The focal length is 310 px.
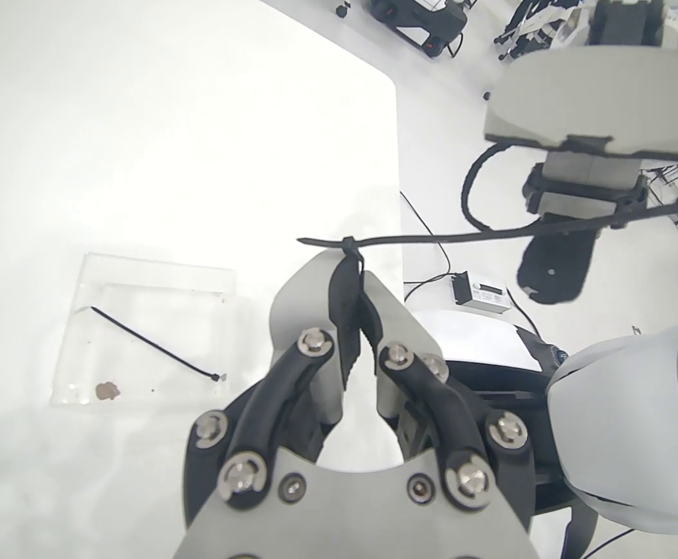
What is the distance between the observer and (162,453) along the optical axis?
0.205m

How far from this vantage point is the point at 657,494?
26.4 centimetres

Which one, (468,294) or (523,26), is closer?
(468,294)

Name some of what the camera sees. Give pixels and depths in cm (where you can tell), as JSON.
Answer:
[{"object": "zip tie", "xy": [453, 236]}, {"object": "worktop", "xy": [130, 124], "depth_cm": 28.6}]

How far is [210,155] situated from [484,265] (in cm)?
151.5

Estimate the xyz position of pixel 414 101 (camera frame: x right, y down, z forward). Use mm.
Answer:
(473, -1122, 1862)

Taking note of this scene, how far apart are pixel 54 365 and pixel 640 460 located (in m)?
0.517

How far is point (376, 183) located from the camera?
411 mm

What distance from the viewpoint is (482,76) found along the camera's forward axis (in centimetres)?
244.4

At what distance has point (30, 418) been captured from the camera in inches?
7.17

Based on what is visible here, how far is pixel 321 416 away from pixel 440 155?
194.3 centimetres

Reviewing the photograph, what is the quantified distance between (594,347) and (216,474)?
0.538 m

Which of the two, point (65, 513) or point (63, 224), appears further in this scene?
point (63, 224)

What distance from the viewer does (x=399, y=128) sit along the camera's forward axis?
1.695 m

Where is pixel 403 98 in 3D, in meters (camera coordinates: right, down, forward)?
(0.390, -1.114, 1.819)

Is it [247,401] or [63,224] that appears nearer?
[247,401]

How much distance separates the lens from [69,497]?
0.576ft

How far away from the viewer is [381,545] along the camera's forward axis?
0.053 meters
